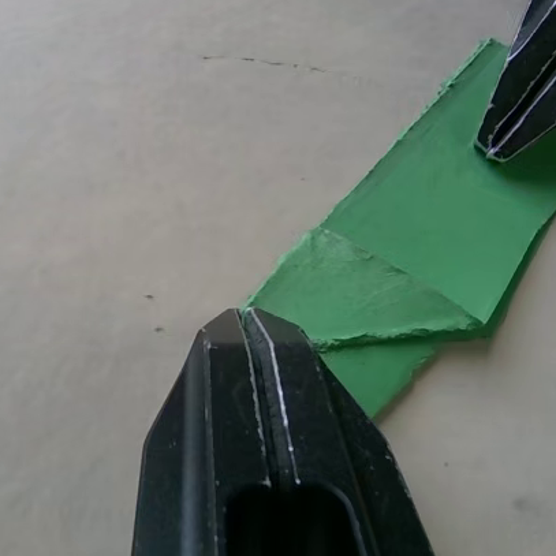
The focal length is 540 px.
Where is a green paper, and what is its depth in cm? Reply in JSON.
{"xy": [411, 268], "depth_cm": 11.4}
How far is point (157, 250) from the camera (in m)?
0.11
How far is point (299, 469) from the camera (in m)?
0.06
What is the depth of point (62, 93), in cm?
13.1
